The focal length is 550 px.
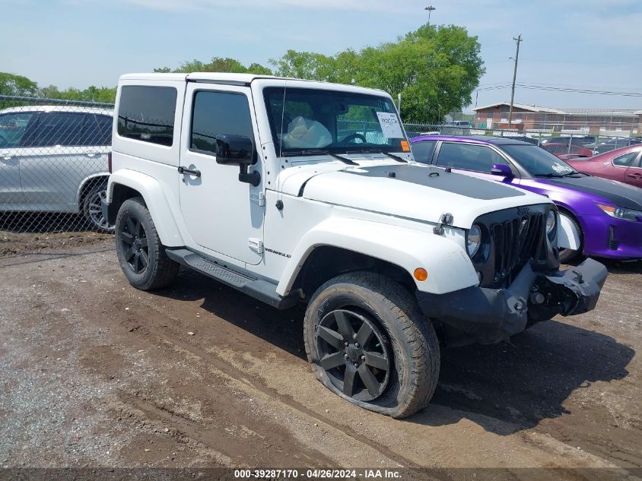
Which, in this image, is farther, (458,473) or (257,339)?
(257,339)

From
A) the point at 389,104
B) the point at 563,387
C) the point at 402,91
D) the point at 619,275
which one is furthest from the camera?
the point at 402,91

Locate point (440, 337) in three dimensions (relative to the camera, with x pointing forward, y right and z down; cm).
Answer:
(372, 81, 66)

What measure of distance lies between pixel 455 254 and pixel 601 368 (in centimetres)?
218

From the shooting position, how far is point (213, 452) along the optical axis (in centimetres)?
309

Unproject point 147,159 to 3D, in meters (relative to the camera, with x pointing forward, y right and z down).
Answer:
(5.24, -1.67, -0.78)

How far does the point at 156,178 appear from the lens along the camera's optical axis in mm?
5142

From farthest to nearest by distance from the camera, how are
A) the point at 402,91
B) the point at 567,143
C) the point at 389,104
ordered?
the point at 402,91 → the point at 567,143 → the point at 389,104

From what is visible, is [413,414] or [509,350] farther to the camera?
[509,350]

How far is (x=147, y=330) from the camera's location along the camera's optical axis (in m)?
4.73

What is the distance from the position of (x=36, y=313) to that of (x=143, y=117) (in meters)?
2.09

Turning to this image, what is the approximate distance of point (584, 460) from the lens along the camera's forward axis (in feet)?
10.3

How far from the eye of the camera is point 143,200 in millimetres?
5411

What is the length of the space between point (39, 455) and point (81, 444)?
0.71 feet

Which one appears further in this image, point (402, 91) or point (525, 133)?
point (402, 91)

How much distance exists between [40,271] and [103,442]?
3724 mm

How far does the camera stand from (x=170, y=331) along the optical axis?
4735 millimetres

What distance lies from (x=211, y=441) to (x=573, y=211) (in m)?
5.64

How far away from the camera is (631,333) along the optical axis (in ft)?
16.9

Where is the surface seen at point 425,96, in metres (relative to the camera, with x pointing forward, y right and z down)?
(45.09, 8.63, -11.87)

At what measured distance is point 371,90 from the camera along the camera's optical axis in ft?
16.4

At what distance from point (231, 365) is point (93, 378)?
0.98m

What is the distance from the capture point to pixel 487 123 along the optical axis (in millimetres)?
52207
